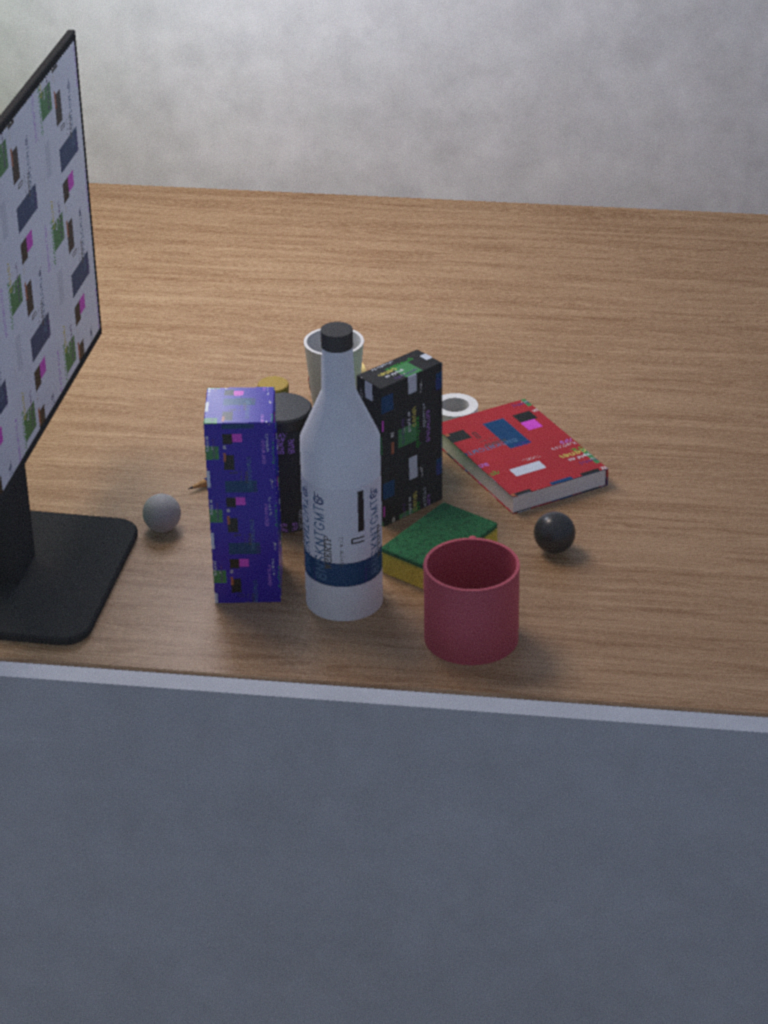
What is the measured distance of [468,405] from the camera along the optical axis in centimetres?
265.3

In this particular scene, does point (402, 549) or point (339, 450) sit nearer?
point (339, 450)

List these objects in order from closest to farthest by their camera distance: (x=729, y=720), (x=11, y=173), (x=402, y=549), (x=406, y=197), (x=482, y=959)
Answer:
(x=729, y=720) < (x=482, y=959) < (x=11, y=173) < (x=402, y=549) < (x=406, y=197)

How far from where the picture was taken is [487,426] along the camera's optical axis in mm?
2600

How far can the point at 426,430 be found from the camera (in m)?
2.455

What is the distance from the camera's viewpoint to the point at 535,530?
241.2 cm

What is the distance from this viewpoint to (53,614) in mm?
2331

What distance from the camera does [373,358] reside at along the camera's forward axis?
278.0 cm

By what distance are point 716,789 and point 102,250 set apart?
4.503ft

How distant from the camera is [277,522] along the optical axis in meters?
2.315

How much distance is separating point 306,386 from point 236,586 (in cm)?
43.9

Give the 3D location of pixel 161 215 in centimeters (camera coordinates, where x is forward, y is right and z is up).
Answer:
(311.6, -29.0, 38.6)

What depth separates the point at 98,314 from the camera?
8.332 ft

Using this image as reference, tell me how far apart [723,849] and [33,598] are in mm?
756

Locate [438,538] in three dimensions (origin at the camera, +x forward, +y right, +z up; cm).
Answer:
(239.6, 5.5, -2.7)

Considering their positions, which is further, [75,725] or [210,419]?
[210,419]

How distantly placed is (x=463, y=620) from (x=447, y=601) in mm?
24
